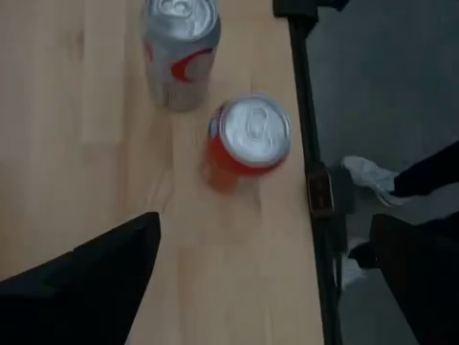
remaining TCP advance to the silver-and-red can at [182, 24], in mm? 165 mm.
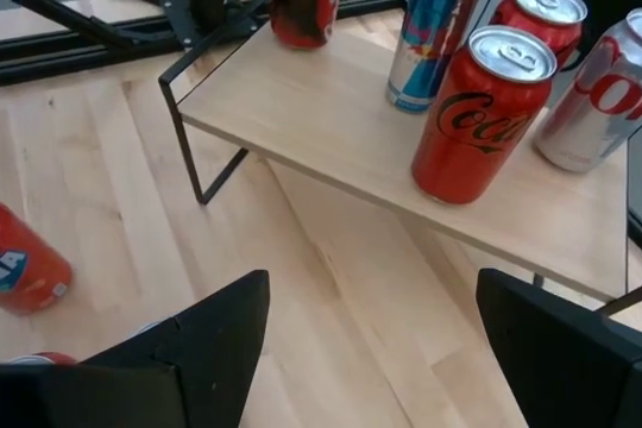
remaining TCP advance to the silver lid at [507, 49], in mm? 166 mm.
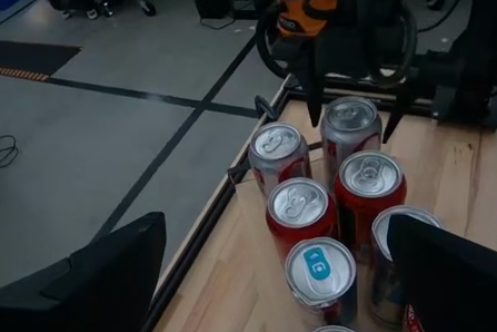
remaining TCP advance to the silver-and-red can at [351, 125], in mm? 266 mm.
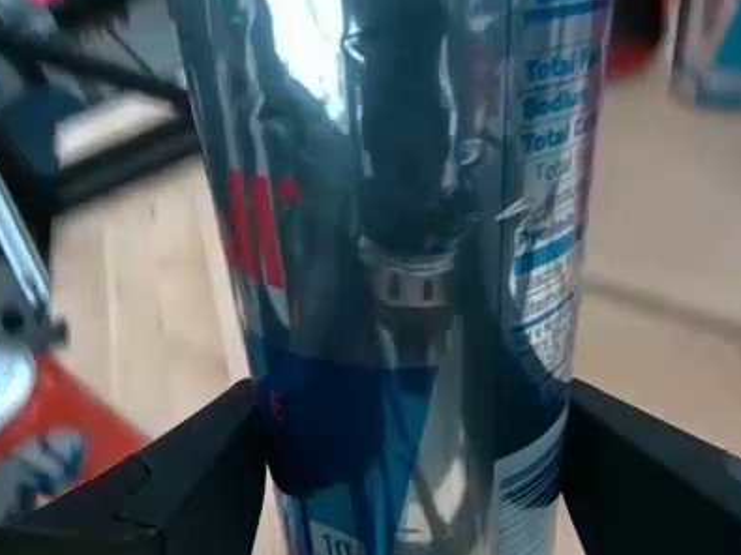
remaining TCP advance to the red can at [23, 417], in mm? 172 mm.
